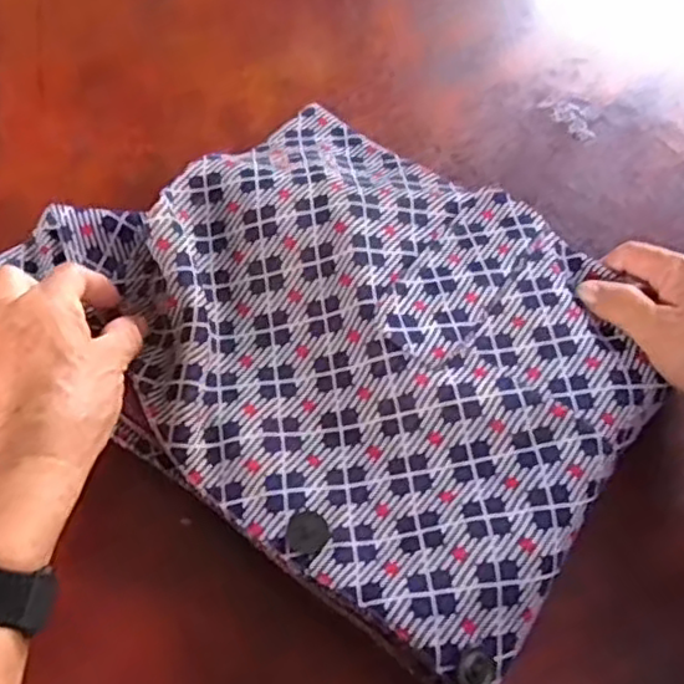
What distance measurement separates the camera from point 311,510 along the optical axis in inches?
14.64

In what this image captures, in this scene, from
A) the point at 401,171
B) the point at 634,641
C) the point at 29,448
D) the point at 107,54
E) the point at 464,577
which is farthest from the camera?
the point at 107,54

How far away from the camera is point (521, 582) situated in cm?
35.4

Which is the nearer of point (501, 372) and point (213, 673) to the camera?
point (213, 673)

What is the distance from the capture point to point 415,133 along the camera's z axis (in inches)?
21.15

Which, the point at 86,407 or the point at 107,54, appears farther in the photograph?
the point at 107,54

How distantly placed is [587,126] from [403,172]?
0.168 m

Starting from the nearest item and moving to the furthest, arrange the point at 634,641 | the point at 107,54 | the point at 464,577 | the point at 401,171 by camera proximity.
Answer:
the point at 464,577 < the point at 634,641 < the point at 401,171 < the point at 107,54

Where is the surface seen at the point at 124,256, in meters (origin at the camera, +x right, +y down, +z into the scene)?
(-0.127, -0.050, 0.446)

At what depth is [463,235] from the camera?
0.448m

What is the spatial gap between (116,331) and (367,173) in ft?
0.620

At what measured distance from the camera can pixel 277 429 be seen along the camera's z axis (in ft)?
1.297

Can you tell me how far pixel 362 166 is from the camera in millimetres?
487

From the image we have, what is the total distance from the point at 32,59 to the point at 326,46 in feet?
0.701

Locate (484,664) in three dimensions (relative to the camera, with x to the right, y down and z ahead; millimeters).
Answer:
(61, 139, 339)

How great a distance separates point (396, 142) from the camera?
0.530m

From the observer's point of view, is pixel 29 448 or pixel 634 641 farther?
pixel 634 641

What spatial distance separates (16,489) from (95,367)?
6.6 cm

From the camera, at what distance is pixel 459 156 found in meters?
0.532

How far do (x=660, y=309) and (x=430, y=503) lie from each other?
0.156 m

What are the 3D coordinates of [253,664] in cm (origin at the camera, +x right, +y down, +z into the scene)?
(-4.2, 15.2, 36.9)

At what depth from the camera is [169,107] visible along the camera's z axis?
527 millimetres

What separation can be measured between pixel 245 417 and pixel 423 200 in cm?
17.0
